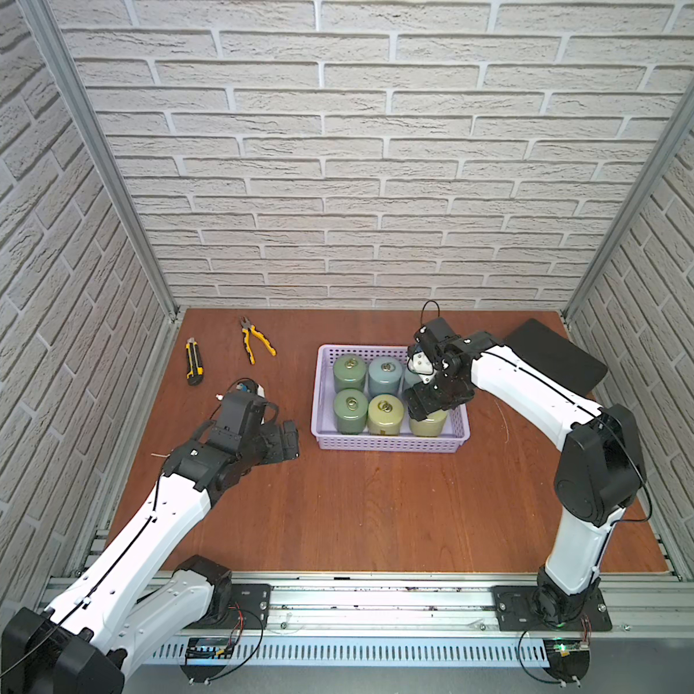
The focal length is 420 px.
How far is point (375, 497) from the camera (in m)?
0.891
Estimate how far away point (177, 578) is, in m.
0.627
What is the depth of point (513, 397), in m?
0.588
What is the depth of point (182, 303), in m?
1.256
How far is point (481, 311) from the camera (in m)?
1.246
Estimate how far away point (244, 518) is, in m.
0.857
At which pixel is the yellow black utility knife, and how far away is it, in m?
(195, 373), 1.068 m
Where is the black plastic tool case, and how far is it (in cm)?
(561, 353), 107.1 cm
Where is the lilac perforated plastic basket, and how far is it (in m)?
(361, 404), 0.929 m
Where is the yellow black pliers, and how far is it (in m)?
(248, 328), 1.163 m
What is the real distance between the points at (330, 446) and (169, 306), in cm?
66.6
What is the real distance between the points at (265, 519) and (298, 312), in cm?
59.9
